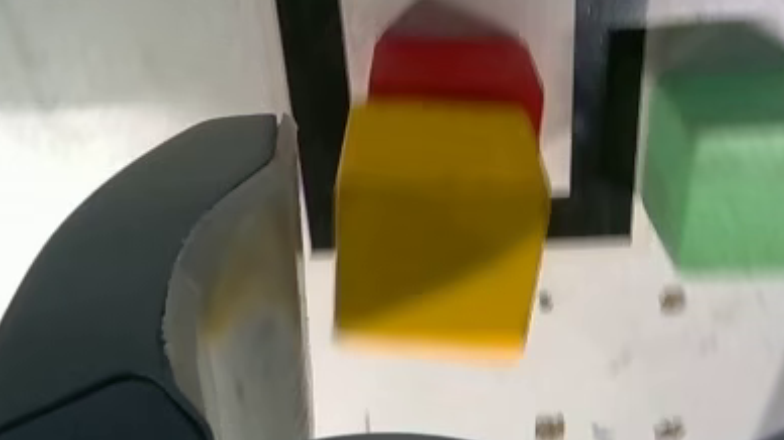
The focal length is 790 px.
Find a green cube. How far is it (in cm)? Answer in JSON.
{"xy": [756, 166], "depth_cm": 17.9}
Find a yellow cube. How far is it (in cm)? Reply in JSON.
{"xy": [441, 221], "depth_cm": 15.1}
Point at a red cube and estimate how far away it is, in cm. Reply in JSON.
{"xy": [457, 67], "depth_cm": 19.1}
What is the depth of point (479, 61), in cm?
19.4
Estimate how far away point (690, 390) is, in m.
0.259
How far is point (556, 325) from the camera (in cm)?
25.5
